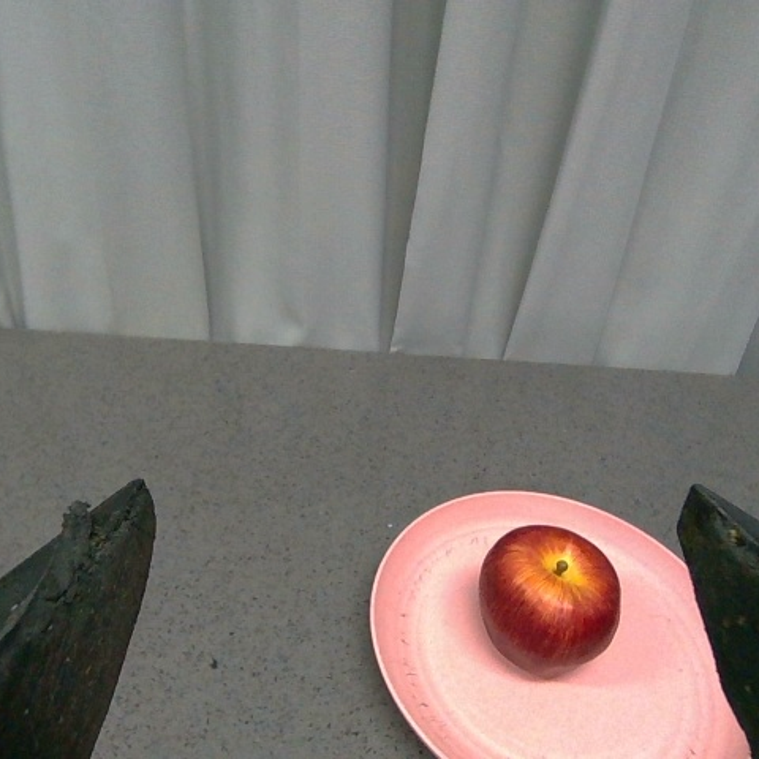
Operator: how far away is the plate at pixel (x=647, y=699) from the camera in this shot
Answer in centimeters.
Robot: 36.3 cm
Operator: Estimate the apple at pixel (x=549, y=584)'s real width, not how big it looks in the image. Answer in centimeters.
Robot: 7.7 cm
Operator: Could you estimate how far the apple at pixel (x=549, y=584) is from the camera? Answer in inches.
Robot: 13.7 in
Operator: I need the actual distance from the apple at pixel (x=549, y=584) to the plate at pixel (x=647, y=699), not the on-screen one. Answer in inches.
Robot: 3.8 in
